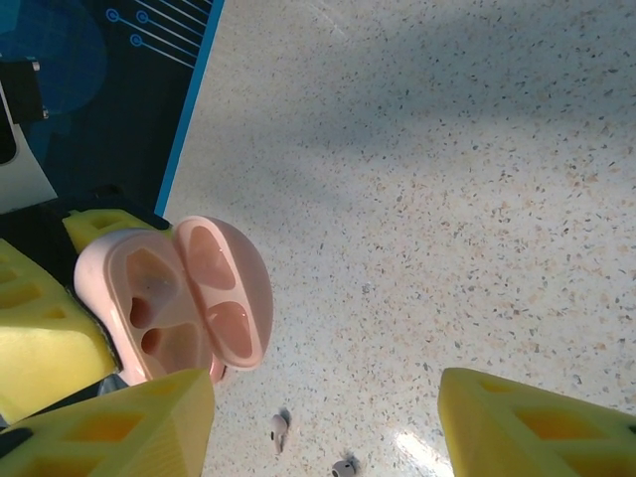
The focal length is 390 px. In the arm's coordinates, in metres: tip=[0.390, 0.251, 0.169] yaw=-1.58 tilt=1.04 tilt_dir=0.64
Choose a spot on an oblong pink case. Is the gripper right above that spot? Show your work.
Oblong pink case: pixel (184, 302)
Going straight down, the gripper lands at: (546, 370)
Error right in the picture ≈ -0.029 m
Error up in the picture ≈ 0.022 m
Picture right, in the arm's axes = (cos(yaw), sin(yaw)) = (cos(-1.58), sin(-1.58)) = (-0.009, -1.000)
Picture up, in the arm's axes = (-sin(yaw), cos(yaw)) = (1.000, -0.009)
Move = error right · picture right + error up · picture up = -0.029 · (-0.009, -1.000) + 0.022 · (1.000, -0.009) = (0.022, 0.029) m
Target = tip + move = (0.390, 0.251) + (0.022, 0.029) = (0.412, 0.280) m
Length of the move = √(0.022² + 0.029²) = 0.036 m
Lined up (within 0.02 m)? 0.036 ≥ 0.02, so no
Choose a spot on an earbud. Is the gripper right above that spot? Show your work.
Earbud: pixel (279, 424)
Going straight down, the gripper lands at: (546, 370)
Error right in the picture ≈ -0.213 m
Error up in the picture ≈ -0.046 m
Picture right, in the arm's axes = (cos(yaw), sin(yaw)) = (cos(-1.58), sin(-1.58)) = (-0.009, -1.000)
Picture up, in the arm's axes = (-sin(yaw), cos(yaw)) = (1.000, -0.009)
Move = error right · picture right + error up · picture up = -0.213 · (-0.009, -1.000) + (-0.046) · (1.000, -0.009) = (-0.044, 0.213) m
Target = tip + move = (0.390, 0.251) + (-0.044, 0.213) = (0.346, 0.464) m
Length of the move = √((-0.044)² + 0.213²) = 0.217 m
Lined up (within 0.02 m)? 0.217 ≥ 0.02, so no
